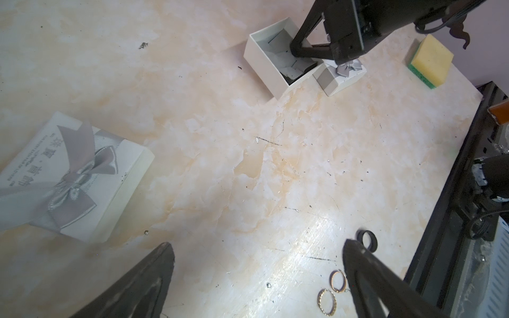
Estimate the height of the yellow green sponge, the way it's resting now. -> 0.021m
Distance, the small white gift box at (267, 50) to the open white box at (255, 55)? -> 0.025m
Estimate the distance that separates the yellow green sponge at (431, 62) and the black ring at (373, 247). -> 0.378m
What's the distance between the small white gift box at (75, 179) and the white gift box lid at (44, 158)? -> 0.027m
